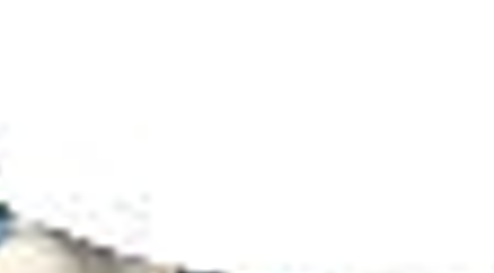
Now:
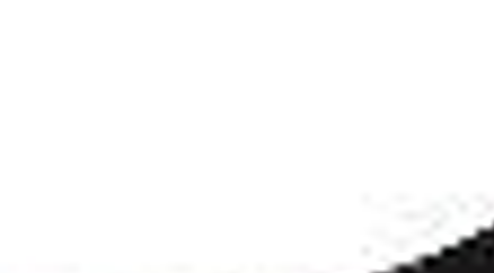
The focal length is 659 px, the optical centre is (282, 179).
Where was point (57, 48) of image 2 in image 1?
out of view
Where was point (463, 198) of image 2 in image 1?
out of view
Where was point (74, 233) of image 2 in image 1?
out of view
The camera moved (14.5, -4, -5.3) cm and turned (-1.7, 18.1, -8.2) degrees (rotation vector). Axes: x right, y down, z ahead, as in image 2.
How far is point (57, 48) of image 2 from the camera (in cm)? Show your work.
Match in image 1: out of view, so can't triangulate
Estimated depth ≈ 31.3 cm
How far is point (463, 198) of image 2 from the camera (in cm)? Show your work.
Match in image 1: out of view, so can't triangulate
Estimated depth ≈ 30.6 cm
